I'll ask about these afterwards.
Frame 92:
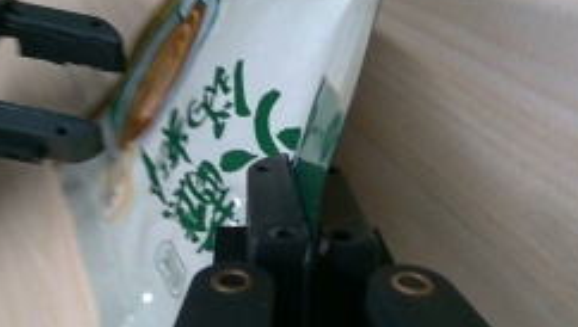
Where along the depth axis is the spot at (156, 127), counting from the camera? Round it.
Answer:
16 centimetres.
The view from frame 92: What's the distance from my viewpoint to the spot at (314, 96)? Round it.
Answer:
13 centimetres.
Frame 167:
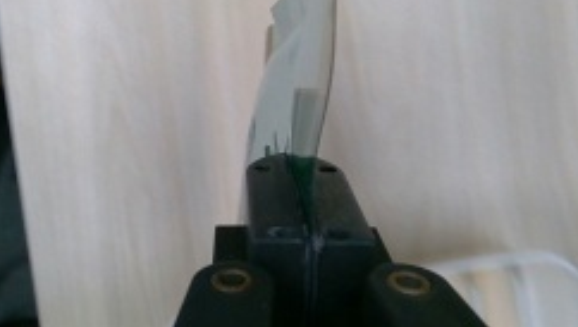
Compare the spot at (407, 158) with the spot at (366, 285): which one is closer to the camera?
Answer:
The spot at (366, 285).
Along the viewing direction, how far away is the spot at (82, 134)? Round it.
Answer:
32 centimetres.
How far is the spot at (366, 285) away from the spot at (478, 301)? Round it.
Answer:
29 centimetres.
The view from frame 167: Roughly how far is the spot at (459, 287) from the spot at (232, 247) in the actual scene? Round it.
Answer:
28 centimetres.
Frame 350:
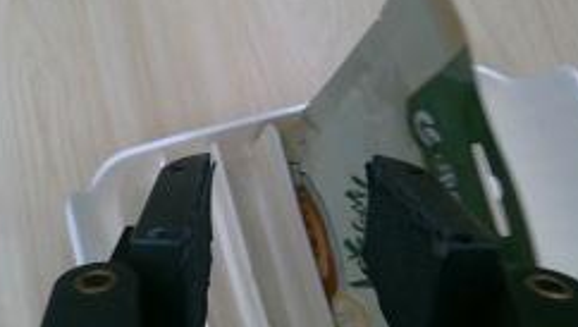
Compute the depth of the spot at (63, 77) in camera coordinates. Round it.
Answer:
28 centimetres.
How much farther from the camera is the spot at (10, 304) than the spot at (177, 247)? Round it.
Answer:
19 centimetres.
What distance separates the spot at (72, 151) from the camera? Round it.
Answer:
28 centimetres.
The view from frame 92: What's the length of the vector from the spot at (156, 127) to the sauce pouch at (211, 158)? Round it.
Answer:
3 centimetres.
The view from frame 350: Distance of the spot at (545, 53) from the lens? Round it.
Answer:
36 centimetres.
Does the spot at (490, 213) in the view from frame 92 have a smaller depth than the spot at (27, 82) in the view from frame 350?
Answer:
Yes.
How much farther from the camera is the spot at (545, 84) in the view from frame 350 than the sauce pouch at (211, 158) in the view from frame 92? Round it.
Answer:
12 centimetres.
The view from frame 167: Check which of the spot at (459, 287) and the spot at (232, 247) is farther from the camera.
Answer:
The spot at (459, 287).
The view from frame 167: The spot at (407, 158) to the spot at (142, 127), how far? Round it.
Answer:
17 centimetres.
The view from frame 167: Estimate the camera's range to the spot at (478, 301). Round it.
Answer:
34 centimetres.
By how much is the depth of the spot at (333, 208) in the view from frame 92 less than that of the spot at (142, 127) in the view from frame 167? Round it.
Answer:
24 centimetres.
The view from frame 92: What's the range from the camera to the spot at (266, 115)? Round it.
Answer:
14 centimetres.
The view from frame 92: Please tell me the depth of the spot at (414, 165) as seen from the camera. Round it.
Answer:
12 centimetres.
